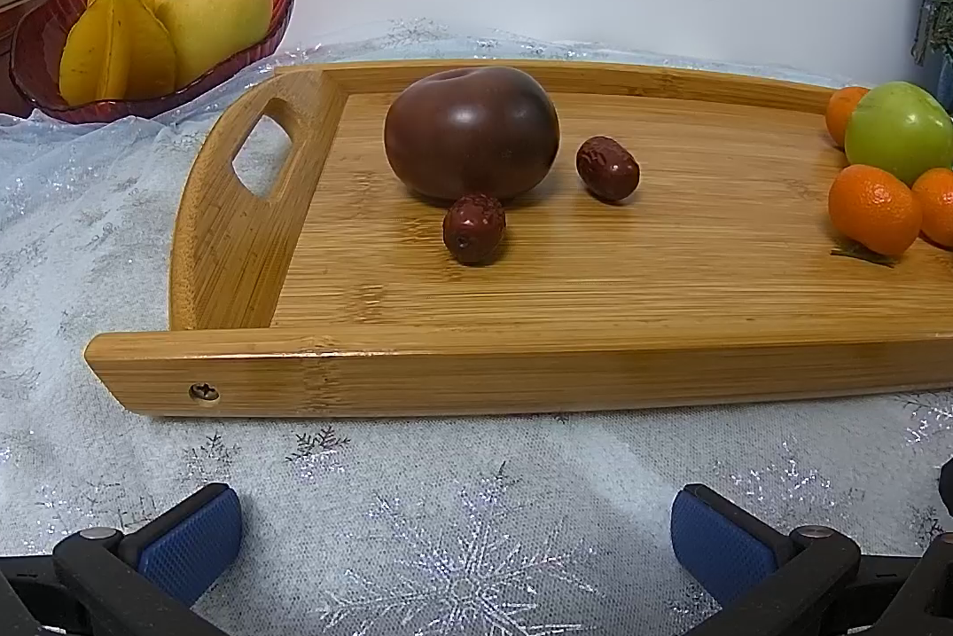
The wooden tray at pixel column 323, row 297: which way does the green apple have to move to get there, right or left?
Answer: left
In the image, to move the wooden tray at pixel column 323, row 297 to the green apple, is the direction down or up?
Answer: up
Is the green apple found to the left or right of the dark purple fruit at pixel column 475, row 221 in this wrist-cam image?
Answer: right
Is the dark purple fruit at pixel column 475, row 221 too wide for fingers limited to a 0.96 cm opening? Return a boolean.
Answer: true
